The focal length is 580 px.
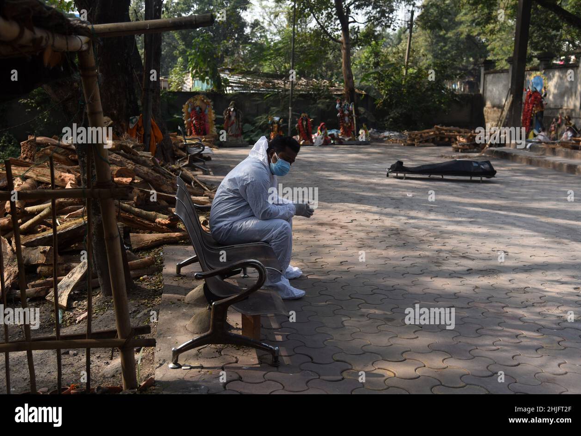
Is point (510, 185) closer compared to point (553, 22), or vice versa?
point (510, 185)

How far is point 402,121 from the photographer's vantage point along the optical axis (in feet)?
96.3

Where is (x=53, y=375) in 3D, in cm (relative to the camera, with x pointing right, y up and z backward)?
(-171, -114, -419)

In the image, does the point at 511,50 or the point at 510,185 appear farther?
the point at 511,50

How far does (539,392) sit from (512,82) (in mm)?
19816

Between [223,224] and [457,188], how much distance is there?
26.5 feet

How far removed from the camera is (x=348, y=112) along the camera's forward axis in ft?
84.2

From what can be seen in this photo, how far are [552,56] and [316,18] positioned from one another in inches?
407

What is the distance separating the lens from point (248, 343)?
12.5 feet

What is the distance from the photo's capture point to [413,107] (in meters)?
28.9

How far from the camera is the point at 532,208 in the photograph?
9.76m

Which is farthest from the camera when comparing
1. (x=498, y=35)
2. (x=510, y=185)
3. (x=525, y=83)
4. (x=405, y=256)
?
(x=498, y=35)

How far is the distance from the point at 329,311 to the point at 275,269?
65 cm

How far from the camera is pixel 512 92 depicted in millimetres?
21027

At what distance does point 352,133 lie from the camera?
2569 cm

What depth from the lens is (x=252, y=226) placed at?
497 centimetres

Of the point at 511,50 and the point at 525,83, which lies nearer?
the point at 525,83

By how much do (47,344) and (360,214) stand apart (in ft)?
21.1

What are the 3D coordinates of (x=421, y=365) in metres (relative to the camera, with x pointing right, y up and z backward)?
(0.85, -0.96, -3.76)

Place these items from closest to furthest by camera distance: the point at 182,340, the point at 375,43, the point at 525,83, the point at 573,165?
the point at 182,340, the point at 573,165, the point at 525,83, the point at 375,43

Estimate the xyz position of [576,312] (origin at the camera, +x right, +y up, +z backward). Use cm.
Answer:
(237, -79, -480)

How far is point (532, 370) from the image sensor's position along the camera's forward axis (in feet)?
12.1

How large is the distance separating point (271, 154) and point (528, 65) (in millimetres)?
30646
